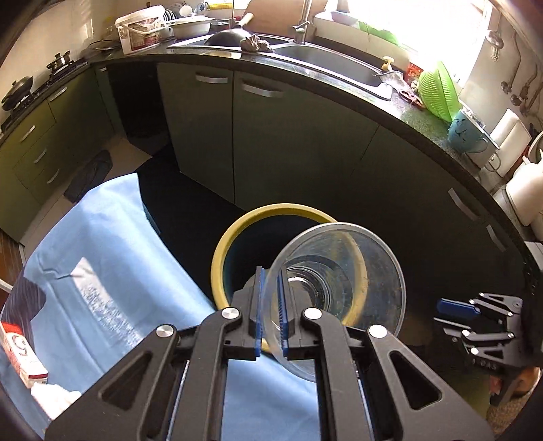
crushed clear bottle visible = N.
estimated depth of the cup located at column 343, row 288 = 6.6 inches.
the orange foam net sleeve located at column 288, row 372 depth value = No orange foam net sleeve in this image.
